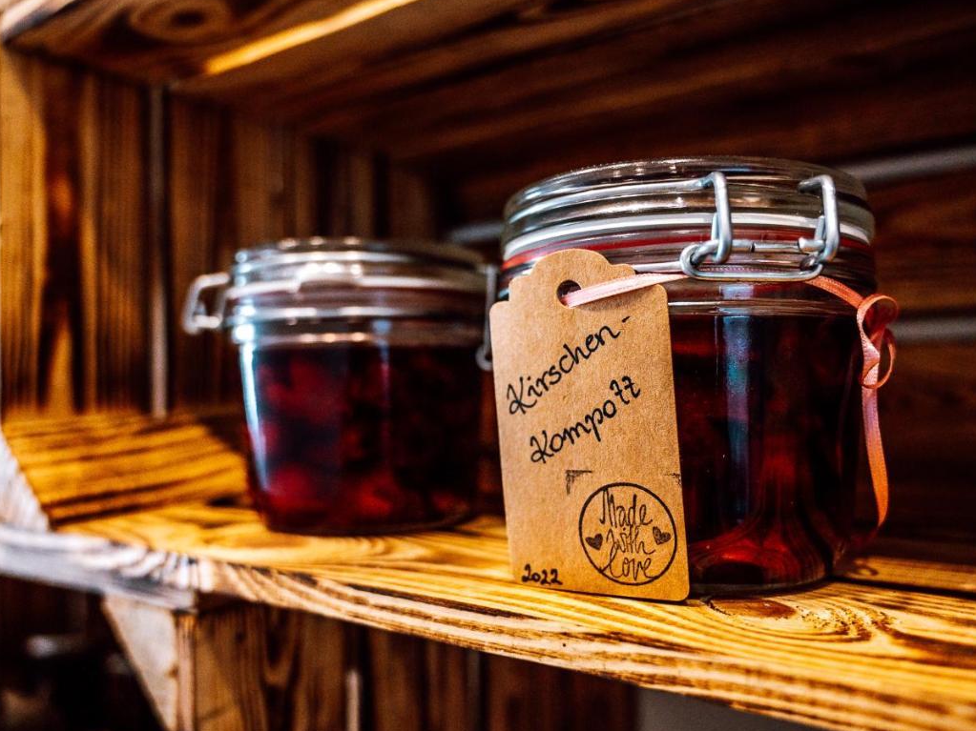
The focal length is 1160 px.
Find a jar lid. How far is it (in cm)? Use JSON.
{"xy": [693, 208], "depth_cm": 32.5}
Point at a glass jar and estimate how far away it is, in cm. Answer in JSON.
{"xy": [738, 344], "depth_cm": 31.8}
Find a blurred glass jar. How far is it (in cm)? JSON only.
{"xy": [355, 379], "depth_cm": 40.6}
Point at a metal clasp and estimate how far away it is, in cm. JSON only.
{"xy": [728, 244], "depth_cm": 30.5}
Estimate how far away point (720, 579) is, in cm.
32.7
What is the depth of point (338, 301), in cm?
41.3
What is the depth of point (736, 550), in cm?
32.4
